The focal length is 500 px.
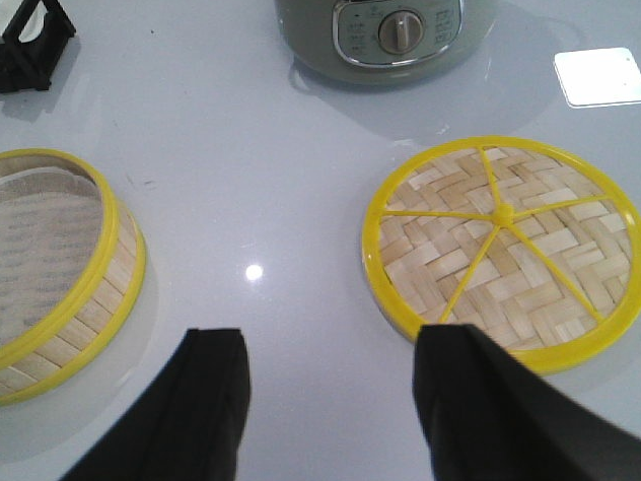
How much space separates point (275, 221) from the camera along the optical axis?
46.8cm

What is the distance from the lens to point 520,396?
0.081m

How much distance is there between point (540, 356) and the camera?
35.3 cm

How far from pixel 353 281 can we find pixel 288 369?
0.298 feet

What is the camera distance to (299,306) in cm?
41.7

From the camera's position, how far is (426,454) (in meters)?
0.347

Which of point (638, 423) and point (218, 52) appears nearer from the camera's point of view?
point (638, 423)

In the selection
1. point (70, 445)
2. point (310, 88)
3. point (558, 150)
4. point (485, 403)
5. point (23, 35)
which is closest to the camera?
point (485, 403)

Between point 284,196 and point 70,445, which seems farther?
point 284,196

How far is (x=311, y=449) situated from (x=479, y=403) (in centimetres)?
29.7

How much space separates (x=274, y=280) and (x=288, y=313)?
34 mm

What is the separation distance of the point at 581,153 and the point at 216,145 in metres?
0.360

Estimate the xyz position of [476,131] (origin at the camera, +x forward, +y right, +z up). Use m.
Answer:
(0.498, 0.155, 0.109)

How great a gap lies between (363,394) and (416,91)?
327 mm

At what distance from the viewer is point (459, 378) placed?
9.3cm

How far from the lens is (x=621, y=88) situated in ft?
1.651

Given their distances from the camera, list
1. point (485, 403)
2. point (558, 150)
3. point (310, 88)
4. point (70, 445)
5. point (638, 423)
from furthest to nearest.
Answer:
1. point (310, 88)
2. point (558, 150)
3. point (70, 445)
4. point (638, 423)
5. point (485, 403)

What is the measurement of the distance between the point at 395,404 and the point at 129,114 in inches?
17.12

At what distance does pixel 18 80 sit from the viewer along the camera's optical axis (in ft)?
2.005

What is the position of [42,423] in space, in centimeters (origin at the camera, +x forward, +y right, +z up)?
(39.1, -21.5, -14.1)

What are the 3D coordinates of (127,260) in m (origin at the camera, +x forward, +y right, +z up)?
(0.425, -0.164, -0.017)

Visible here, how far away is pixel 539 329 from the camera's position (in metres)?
0.360

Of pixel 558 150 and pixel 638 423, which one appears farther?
pixel 558 150
